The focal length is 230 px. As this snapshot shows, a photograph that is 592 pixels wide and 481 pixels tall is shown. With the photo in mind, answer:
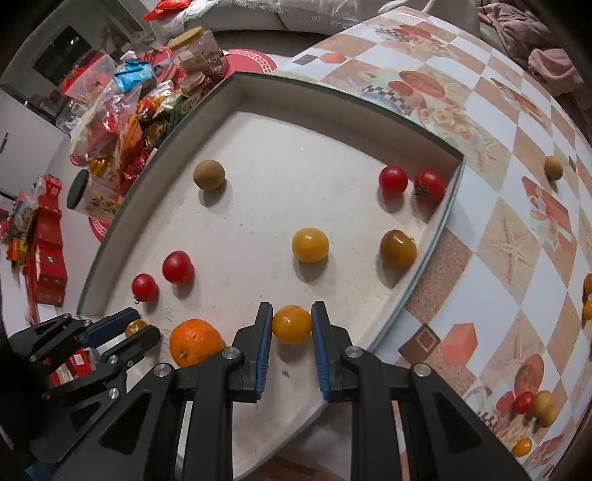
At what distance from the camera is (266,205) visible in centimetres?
15.8

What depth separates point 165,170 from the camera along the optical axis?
0.573 ft

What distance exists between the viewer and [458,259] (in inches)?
4.92

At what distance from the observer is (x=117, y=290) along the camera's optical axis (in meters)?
0.177

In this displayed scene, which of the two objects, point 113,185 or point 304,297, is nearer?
point 304,297

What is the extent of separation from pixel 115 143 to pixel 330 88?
57.7cm

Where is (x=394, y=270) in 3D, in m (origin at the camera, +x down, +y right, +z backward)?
(0.011, 0.065, -0.132)

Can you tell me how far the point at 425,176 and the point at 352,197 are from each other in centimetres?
5.3

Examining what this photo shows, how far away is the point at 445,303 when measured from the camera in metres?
0.122

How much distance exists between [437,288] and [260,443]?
168mm

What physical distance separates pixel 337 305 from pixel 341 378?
69 millimetres

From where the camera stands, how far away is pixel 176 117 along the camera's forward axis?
1.236 feet

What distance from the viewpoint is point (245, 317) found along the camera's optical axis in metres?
0.144

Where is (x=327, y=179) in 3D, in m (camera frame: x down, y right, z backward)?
(-0.051, 0.026, -0.153)

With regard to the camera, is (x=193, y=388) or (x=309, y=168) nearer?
(x=193, y=388)

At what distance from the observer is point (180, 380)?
0.065 metres

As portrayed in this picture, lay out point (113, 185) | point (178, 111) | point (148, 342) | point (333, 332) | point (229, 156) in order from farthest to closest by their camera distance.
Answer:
point (113, 185), point (178, 111), point (229, 156), point (148, 342), point (333, 332)
